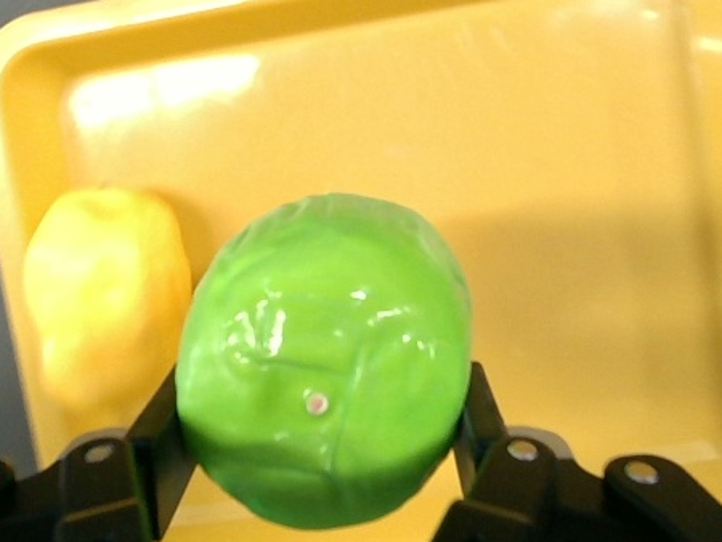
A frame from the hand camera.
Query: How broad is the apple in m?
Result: Just about 0.059m.
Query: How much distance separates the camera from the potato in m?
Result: About 0.232m from the camera.
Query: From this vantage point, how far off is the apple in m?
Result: 0.117m or so.
